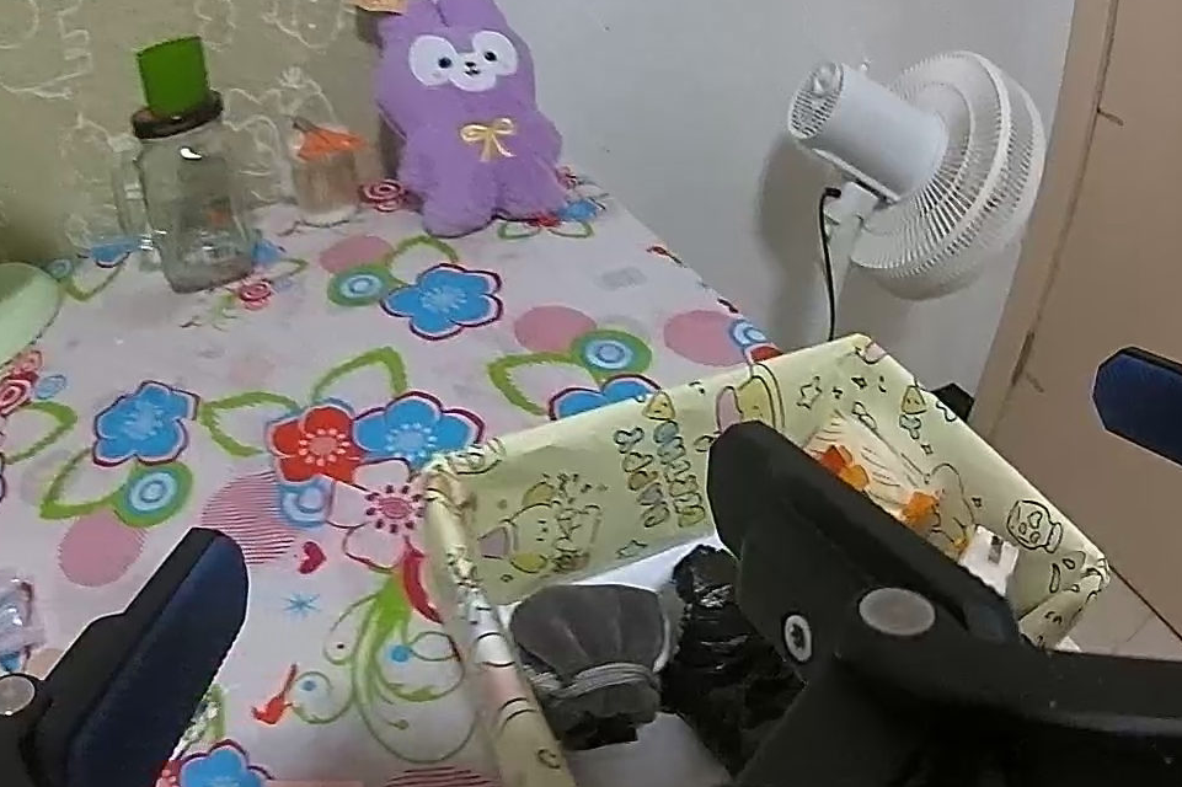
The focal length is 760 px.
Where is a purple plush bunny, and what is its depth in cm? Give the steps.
Location: (468, 114)
Edge pixels: (377, 122), (536, 94)
Apparent size = √((536 − 377)² + (122 − 94)²) = 161 px
Physical size ≈ 13.5 cm
Distance from the camera = focal length × physical size / apparent size = 760 × 13.5 / 161 = 63.7 cm
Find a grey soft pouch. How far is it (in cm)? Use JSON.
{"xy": [591, 643], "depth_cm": 24.7}
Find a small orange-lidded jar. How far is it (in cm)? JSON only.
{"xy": [326, 170], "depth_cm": 59.9}
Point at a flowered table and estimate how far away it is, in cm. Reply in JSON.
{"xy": [252, 348], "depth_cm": 47.7}
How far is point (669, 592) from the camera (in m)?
0.301
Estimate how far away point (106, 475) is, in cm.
37.6
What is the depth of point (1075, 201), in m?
1.020
